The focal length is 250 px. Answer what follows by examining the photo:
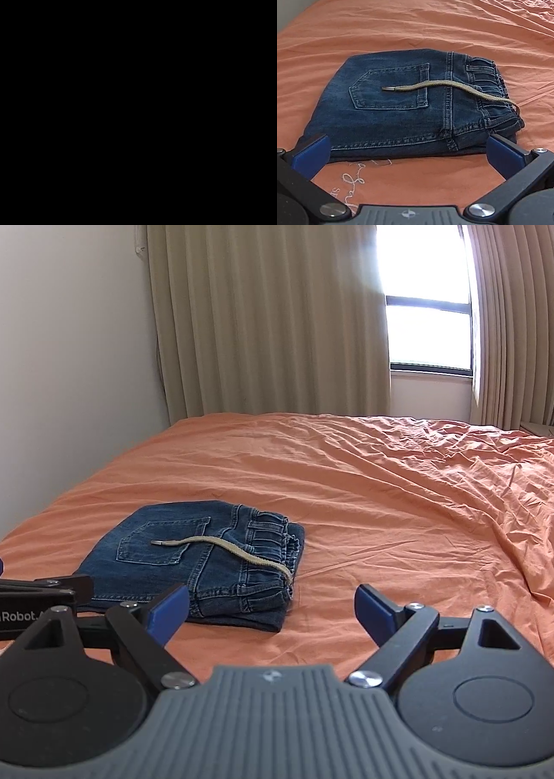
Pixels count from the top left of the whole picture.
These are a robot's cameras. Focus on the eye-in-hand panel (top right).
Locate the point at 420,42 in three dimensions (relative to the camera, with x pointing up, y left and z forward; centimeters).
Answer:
(17.6, -1.4, 62.9)

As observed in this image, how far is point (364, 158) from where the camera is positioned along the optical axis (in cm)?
37.8

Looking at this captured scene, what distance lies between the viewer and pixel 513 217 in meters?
0.06

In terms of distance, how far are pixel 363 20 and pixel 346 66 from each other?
294 millimetres

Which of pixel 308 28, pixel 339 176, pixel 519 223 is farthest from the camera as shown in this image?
pixel 308 28

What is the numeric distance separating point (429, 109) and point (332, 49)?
0.37 m

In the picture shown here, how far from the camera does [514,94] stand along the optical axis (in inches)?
19.12

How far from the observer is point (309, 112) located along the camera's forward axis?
45.4cm

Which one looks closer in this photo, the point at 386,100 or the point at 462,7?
the point at 386,100

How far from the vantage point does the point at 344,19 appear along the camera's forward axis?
2.501ft

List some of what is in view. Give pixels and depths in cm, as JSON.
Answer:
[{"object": "beige drawstring", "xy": [441, 82], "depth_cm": 43.4}, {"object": "wrinkled orange sheet", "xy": [509, 39], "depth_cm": 64.6}]

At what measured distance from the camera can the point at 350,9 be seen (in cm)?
84.3

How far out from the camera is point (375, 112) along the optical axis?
1.342 ft

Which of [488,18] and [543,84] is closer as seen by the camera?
[543,84]

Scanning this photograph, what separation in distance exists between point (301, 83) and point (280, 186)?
499mm

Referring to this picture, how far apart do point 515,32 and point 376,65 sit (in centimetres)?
41.3

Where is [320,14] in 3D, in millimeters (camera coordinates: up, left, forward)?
(350, 349, 841)

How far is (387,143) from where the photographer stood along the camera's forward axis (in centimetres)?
37.2
